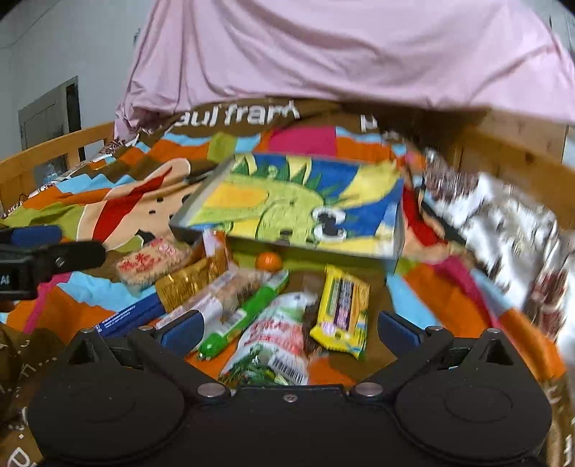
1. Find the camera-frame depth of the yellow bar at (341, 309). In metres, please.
0.232 m
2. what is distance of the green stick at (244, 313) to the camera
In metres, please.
0.247 m
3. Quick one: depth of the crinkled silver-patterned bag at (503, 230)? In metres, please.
0.253 m
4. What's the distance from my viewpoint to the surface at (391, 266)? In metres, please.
0.305 m
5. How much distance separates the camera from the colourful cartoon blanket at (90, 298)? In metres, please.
0.261 m
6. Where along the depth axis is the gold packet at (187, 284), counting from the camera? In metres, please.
0.255 m
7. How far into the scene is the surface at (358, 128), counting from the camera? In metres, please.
0.560 m
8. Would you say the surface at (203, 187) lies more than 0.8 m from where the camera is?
nope
